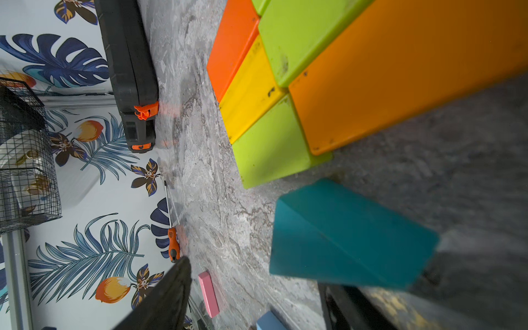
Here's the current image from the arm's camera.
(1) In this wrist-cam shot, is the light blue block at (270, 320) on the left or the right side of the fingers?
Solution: Right
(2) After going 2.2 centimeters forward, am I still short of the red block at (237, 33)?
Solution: Yes
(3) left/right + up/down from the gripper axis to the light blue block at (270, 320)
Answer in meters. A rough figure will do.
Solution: 0.01 meters to the right and 0.08 meters down
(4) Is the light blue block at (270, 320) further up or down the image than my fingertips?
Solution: Down
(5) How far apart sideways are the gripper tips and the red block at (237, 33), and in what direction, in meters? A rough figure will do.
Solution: 0.01 meters to the left
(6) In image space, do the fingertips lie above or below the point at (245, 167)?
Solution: Below
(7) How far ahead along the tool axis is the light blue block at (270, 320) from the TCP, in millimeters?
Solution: 16 millimeters
